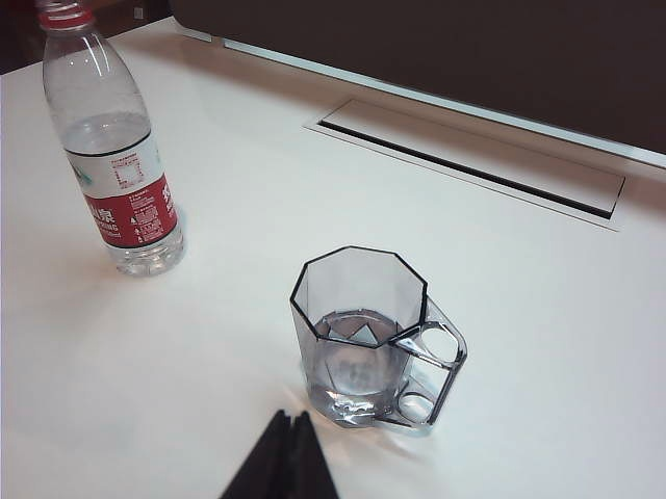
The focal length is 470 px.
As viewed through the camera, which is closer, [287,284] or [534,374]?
[534,374]

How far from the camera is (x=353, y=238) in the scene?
0.462m

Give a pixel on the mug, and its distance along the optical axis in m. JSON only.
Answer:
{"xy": [364, 333], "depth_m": 0.324}

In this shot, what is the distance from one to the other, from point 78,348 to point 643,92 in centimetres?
60.0

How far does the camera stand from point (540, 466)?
0.983 ft

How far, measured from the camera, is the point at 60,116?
319 millimetres

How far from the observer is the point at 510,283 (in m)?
0.419

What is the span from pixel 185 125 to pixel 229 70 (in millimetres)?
187

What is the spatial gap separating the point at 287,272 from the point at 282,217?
0.081 meters

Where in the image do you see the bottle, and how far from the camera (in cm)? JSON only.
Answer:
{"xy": [109, 146], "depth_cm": 33.5}

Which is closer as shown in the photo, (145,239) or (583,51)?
(145,239)

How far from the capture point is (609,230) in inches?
18.64

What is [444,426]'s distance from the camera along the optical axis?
0.319m

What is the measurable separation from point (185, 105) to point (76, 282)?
1.131 feet

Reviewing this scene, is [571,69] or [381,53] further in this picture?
[381,53]

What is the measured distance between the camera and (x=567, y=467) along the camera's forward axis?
29.9 centimetres

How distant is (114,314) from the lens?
15.34 inches

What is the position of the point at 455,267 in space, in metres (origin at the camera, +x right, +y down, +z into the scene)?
(0.106, 0.018, 0.433)

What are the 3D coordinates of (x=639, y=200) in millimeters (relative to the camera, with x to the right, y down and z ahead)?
(323, -51, 511)
